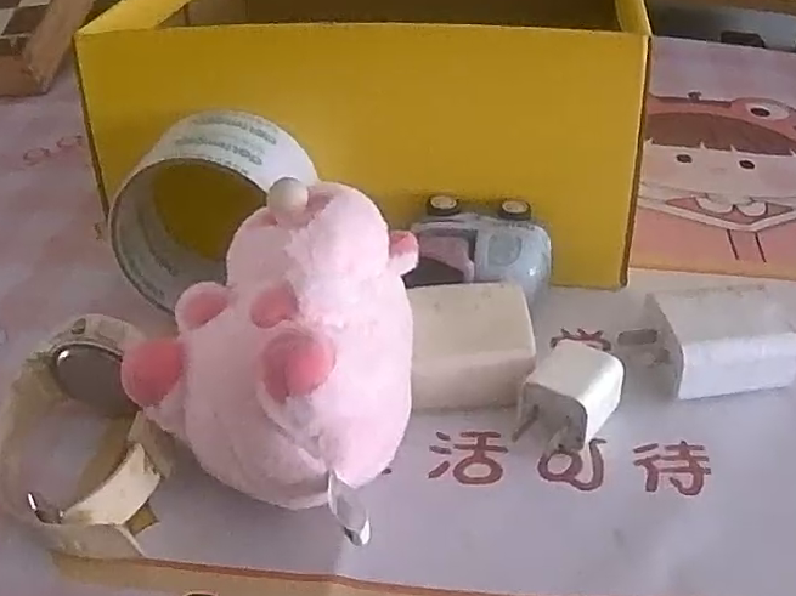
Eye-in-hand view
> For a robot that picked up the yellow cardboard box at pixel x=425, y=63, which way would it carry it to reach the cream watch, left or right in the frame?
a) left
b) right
a
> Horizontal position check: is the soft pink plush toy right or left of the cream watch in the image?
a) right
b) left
a
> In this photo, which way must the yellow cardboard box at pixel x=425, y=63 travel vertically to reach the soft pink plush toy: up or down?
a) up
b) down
b
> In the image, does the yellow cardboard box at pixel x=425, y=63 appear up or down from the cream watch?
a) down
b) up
b
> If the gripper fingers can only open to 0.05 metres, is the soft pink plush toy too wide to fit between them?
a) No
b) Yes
b
